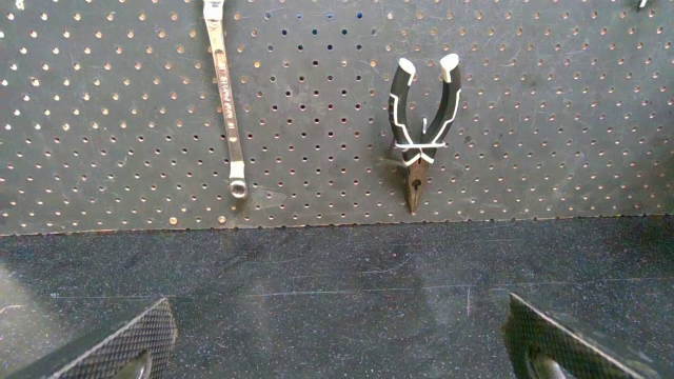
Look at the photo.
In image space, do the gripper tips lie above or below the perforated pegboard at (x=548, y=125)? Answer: In the photo, the gripper tips are below the perforated pegboard at (x=548, y=125).
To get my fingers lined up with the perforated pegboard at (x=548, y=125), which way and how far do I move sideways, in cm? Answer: Looks like 20.0 centimetres right.
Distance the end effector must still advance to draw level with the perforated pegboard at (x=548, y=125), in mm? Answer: Roughly 274 millimetres.
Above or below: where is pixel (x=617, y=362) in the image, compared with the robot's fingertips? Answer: In the image, pixel (x=617, y=362) is below the robot's fingertips.
